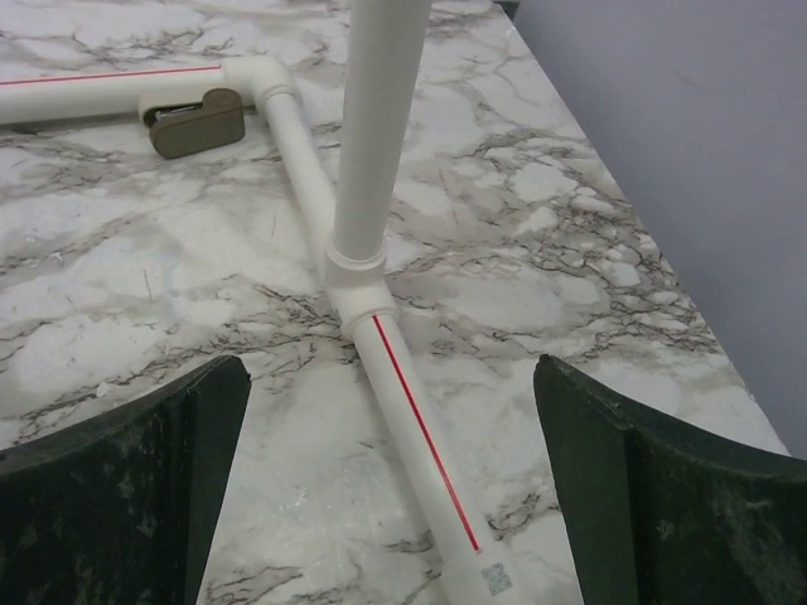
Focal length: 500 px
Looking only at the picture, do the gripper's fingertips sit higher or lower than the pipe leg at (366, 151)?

Lower.

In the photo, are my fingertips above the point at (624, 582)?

Yes.

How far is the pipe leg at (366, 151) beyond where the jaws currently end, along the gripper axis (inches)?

Approx. 3.6 inches.

